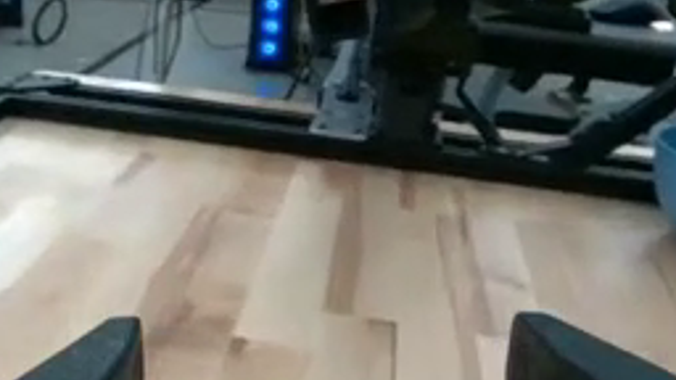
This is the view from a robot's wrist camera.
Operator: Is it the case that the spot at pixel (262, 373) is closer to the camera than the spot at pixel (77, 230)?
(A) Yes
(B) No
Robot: A
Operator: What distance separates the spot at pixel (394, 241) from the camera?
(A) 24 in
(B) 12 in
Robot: A
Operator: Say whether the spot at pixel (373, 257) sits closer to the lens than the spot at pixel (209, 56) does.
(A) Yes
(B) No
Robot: A
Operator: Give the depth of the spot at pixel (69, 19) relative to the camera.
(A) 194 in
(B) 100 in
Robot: A
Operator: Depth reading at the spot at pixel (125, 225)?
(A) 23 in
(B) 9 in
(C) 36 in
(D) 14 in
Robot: A
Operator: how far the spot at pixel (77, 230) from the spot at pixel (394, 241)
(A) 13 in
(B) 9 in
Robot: B
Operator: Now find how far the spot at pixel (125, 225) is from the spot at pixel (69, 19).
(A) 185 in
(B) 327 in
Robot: A
